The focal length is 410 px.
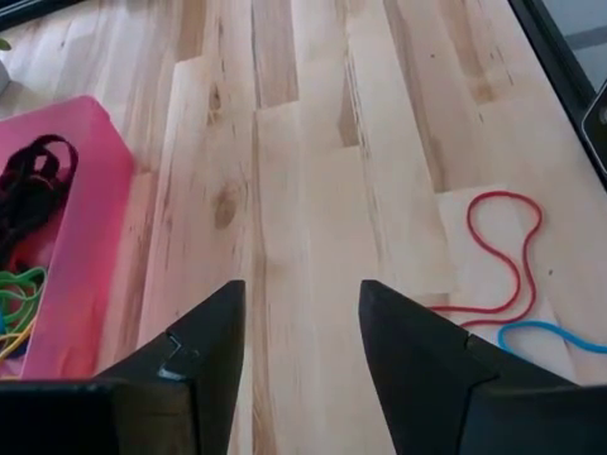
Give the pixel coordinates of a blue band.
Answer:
[574, 344]

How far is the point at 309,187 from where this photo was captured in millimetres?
318

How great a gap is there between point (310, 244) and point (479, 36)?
0.753 feet

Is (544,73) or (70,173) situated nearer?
(544,73)

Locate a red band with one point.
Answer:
(505, 253)

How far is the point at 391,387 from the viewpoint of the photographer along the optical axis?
0.286 ft

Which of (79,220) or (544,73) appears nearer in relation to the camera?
(79,220)

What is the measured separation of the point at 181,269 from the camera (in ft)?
1.015

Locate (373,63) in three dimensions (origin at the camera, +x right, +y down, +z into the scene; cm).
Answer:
(6.1, -14.4, 36.5)

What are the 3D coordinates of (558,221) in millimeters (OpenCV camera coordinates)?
(155, -3, 261)

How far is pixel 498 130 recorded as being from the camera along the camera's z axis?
0.993ft

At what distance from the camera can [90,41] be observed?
1.685 feet

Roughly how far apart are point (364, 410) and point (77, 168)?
25.7cm

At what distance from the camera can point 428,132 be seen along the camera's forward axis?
1.038ft

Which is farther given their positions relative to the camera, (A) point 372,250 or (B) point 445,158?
(B) point 445,158

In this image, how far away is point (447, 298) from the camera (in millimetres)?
254

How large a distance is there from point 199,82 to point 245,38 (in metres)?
0.070

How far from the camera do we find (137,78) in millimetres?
446

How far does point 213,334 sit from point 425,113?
0.297 metres
